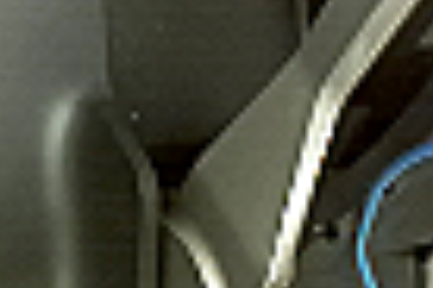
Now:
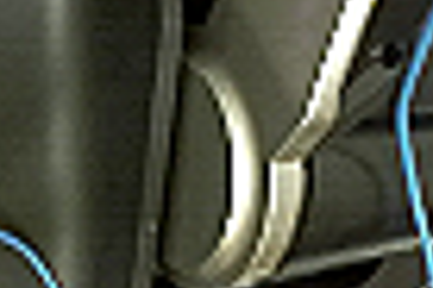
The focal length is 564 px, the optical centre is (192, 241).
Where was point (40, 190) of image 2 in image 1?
out of view
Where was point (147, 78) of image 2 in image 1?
[133, 241]
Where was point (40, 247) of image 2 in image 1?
out of view
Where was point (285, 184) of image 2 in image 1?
out of view
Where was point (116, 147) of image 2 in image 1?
out of view
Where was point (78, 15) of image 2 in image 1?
[72, 193]
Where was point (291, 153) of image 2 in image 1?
out of view
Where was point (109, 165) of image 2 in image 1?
out of view
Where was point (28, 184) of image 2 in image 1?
out of view
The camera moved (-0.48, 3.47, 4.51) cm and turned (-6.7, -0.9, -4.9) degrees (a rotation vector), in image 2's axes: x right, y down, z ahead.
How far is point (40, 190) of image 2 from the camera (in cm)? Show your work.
Match in image 1: out of view, so can't triangulate
Depth ≈ 26.8 cm
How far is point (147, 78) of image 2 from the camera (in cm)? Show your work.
Match in image 1: (133, 241)
Lens distortion: small
With the camera's turn undone = (133, 241) rotated by (6.7, 0.9, 4.9) degrees = (145, 170)
Disparity in y = 170 - 78 = 92 px
Pixels from centre = 170 - 241 = -71 px
Depth = (focal length · move down - pixels from centre · move ahead) / disparity = (564 · 3.47 - (-71) · 4.51) / 92 = (1957.08 - (-320.21)) / 92 = 2277.29 / 92 = 24.8 cm
